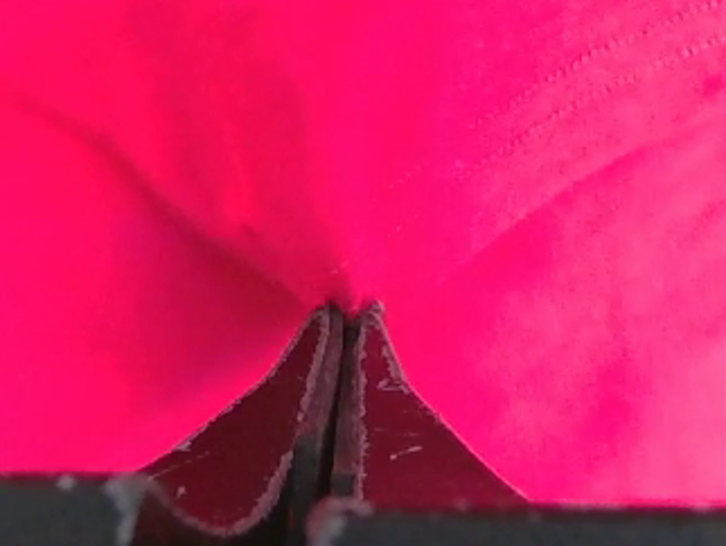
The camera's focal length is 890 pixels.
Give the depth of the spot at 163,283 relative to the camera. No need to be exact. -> Roughly 16 centimetres.
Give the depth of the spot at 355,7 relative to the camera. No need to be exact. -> Roughly 15 centimetres.
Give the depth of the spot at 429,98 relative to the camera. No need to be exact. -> Roughly 16 centimetres.
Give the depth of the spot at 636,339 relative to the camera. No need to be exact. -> Roughly 21 centimetres.
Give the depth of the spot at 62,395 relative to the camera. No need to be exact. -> Roughly 16 centimetres.
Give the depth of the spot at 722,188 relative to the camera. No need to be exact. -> Roughly 21 centimetres.
